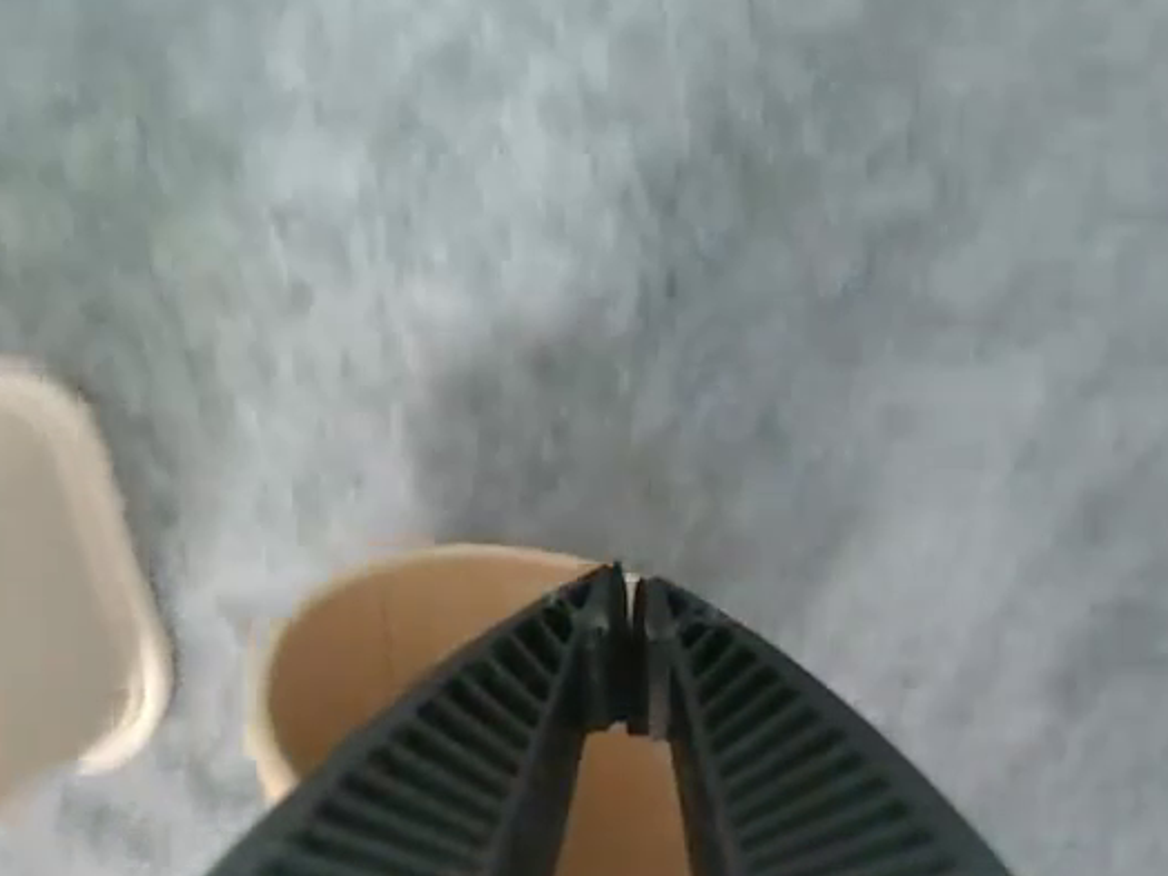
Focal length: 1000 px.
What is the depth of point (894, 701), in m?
0.165
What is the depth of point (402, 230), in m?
0.163
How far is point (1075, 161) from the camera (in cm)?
15.1
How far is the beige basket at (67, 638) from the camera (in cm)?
16.4
